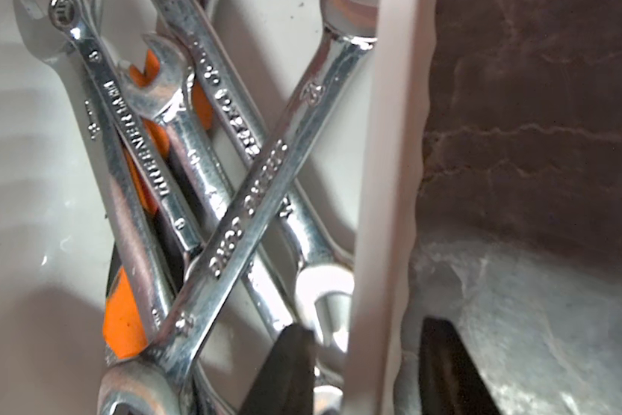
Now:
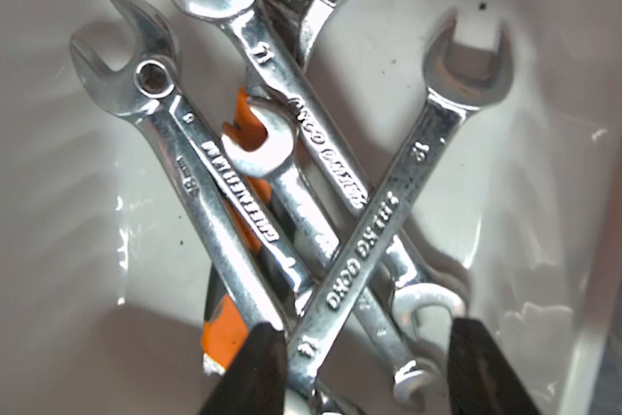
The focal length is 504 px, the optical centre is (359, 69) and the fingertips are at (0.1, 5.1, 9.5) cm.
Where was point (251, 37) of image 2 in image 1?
out of view
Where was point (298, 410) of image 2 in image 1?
[165, 406]
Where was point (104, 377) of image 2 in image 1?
[9, 360]
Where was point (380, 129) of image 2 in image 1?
[289, 80]
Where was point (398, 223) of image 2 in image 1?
[289, 176]
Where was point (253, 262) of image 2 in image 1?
[148, 224]
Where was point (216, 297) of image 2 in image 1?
[114, 270]
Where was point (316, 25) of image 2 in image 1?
out of view
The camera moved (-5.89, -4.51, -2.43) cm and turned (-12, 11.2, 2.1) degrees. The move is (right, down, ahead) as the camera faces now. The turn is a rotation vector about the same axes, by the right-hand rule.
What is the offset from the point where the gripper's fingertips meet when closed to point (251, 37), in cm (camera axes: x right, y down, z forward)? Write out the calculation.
Match in image 1: out of view, so can't triangulate
Depth by eye ≈ 15.7 cm
Right of the camera = (x - centre x) × depth / focal length = (251 - 359) × 15.7 / 504 = -3.4 cm
Down from the camera = (y - centre y) × depth / focal length = (37 - 69) × 15.7 / 504 = -1.0 cm
From the fingertips = (right, down, depth) - fingertips = (-3.4, -1.0, 15.7) - (0.1, 5.1, 9.5) = (-3.5, -6.1, 6.2) cm
Between the fingers? no
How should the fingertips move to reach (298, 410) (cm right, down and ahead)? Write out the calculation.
Match in image 1: (165, 406)
Lens distortion: small
Without the rotation = (165, 406) rotated by (12, -11.2, -2.1) degrees = (83, 301)
Parallax in x = 83 - 298 = -215 px
Pixels from centre = 83 - 359 = -276 px
Depth = (focal length × move right - pixels from centre × move ahead) / parallax = (504 × (-5.89) - (-276) × (-2.43)) / (-215) = (-2968.56 - 670.68) / (-215) = -3639.24 / (-215) = 16.9 cm
Right of the camera ≈ -2.1 cm
Down from the camera ≈ 10.7 cm
From the fingertips = (right, down, depth) - fingertips = (-2.1, 10.7, 16.9) - (0.1, 5.1, 9.5) = (-2.2, 5.6, 7.4) cm
Between the fingers? no
